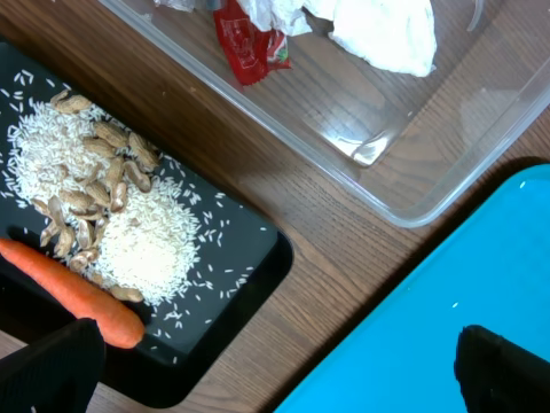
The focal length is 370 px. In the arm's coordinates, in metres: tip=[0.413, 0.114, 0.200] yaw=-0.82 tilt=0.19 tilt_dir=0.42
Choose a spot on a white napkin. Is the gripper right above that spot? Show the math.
White napkin: pixel (383, 28)
Where the gripper would land: (263, 179)
Error right in the image ~ 0.081 m
Error up in the image ~ 0.108 m
Image right, in the arm's axes = (cos(yaw), sin(yaw)) = (cos(-0.82), sin(-0.82)) = (0.682, -0.731)
Image up, in the arm's axes = (-sin(yaw), cos(yaw)) = (0.731, 0.682)
Move = error right * image right + error up * image up = 0.081 * (0.682, -0.731) + 0.108 * (0.731, 0.682) = (0.134, 0.014) m
Target = tip + move = (0.413, 0.114) + (0.134, 0.014) = (0.547, 0.128) m
Distance to move = sqrt(0.134**2 + 0.014**2) = 0.135 m
Lined up (within 0.02 m)? 0.135 >= 0.02, so no
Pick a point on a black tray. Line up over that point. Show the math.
Black tray: pixel (245, 275)
Where the gripper would land: (263, 179)
Error right in the image ~ -0.015 m
Error up in the image ~ -0.082 m
Image right, in the arm's axes = (cos(yaw), sin(yaw)) = (cos(-0.82), sin(-0.82)) = (0.682, -0.731)
Image up, in the arm's axes = (-sin(yaw), cos(yaw)) = (0.731, 0.682)
Move = error right * image right + error up * image up = -0.015 * (0.682, -0.731) + (-0.082) * (0.731, 0.682) = (-0.070, -0.045) m
Target = tip + move = (0.413, 0.114) + (-0.070, -0.045) = (0.343, 0.069) m
Distance to move = sqrt((-0.070)**2 + (-0.045)**2) = 0.083 m
Lined up before the move (within 0.02 m)? 0.083 >= 0.02, so no
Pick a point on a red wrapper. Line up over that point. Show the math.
Red wrapper: pixel (243, 41)
Where the gripper would land: (263, 179)
Error right in the image ~ -0.013 m
Error up in the image ~ 0.094 m
Image right, in the arm's axes = (cos(yaw), sin(yaw)) = (cos(-0.82), sin(-0.82)) = (0.682, -0.731)
Image up, in the arm's axes = (-sin(yaw), cos(yaw)) = (0.731, 0.682)
Move = error right * image right + error up * image up = -0.013 * (0.682, -0.731) + 0.094 * (0.731, 0.682) = (0.060, 0.074) m
Target = tip + move = (0.413, 0.114) + (0.060, 0.074) = (0.473, 0.188) m
Distance to move = sqrt(0.060**2 + 0.074**2) = 0.095 m
Lined up before the move (within 0.02 m)? 0.095 >= 0.02, so no
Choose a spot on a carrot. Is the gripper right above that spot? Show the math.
Carrot: pixel (68, 291)
Where the gripper would land: (263, 179)
Error right in the image ~ -0.154 m
Error up in the image ~ -0.086 m
Image right, in the arm's axes = (cos(yaw), sin(yaw)) = (cos(-0.82), sin(-0.82)) = (0.682, -0.731)
Image up, in the arm's axes = (-sin(yaw), cos(yaw)) = (0.731, 0.682)
Move = error right * image right + error up * image up = -0.154 * (0.682, -0.731) + (-0.086) * (0.731, 0.682) = (-0.168, 0.054) m
Target = tip + move = (0.413, 0.114) + (-0.168, 0.054) = (0.245, 0.168) m
Distance to move = sqrt((-0.168)**2 + 0.054**2) = 0.176 m
Lined up (within 0.02 m)? 0.176 >= 0.02, so no
